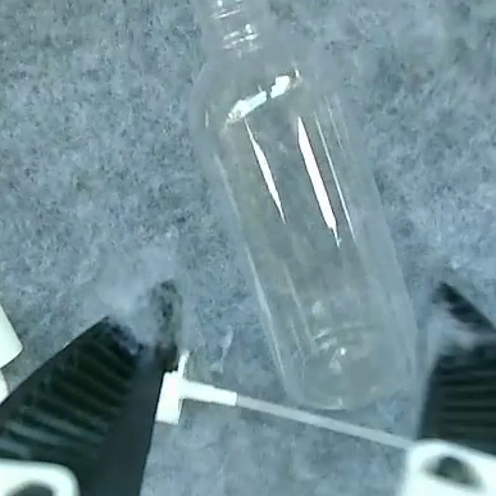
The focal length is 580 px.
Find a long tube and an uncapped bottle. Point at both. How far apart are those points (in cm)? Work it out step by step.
Long tube: pixel (230, 400), depth ~ 19.7 cm
Uncapped bottle: pixel (295, 214), depth ~ 17.7 cm
Difference across the image ~ 6.6 cm
Depth difference = 19.7 - 17.7 = 2.0 cm
Total distance = sqrt(difference across the image**2 + depth difference**2) = sqrt(6.6**2 + 2.0**2) = 6.9 cm
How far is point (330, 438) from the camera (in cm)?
19.8
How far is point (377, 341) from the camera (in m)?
0.187
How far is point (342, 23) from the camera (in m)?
0.161
